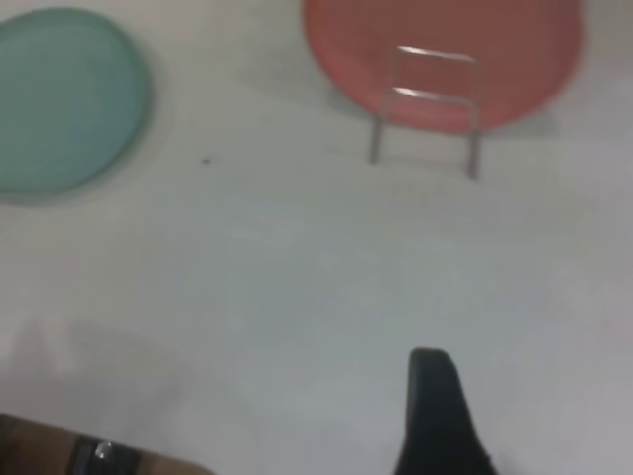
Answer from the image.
**distance from the rack at x=425, y=109 to the pink plate at x=445, y=46? Answer in centimeters. Return JSON.**
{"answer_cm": 6.1}

**Give the depth of the green plate at x=64, y=100 relative to the camera. Answer in centimeters. Return JSON.**
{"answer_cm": 57.3}

**Guess how far the rack at x=425, y=109 is from the lens. Answer in centimeters. Return JSON.**
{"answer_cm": 51.6}

**Tell me how far it is between point x=285, y=228 and the green plate at x=64, y=100. Answer in centimeters. Return JSON.**
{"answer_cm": 25.1}

**Find the distance between point x=482, y=286 and the camera. Answer in centimeters. Return JSON.**
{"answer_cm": 47.6}

**So how far away from us is the pink plate at x=445, y=46 in this picture? Answer in centimeters. Return JSON.**
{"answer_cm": 52.6}

**Tell me the distance from the viewpoint to point x=528, y=42. Answer in centimeters. Return JSON.**
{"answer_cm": 50.6}

**Tell me how far into the scene point x=98, y=259 sits, measured from the camera. Answer in centimeters. Return JSON.**
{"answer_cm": 51.8}

